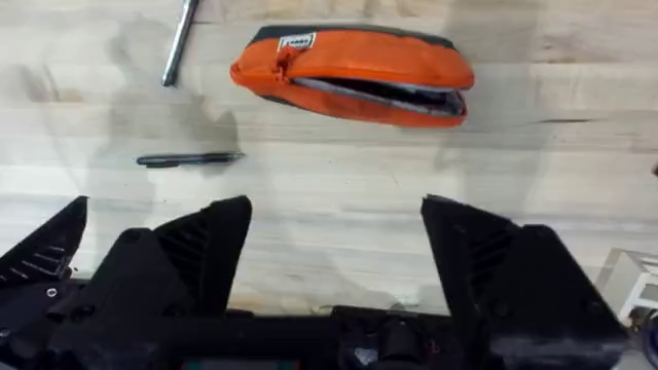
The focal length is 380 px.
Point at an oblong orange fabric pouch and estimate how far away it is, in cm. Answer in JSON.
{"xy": [373, 73], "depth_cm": 30.5}
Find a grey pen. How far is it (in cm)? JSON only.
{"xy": [170, 76], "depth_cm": 43.6}
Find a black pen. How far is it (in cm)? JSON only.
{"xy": [160, 160], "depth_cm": 48.8}
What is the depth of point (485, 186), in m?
0.43
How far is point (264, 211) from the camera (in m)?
0.50
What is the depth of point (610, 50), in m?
0.36
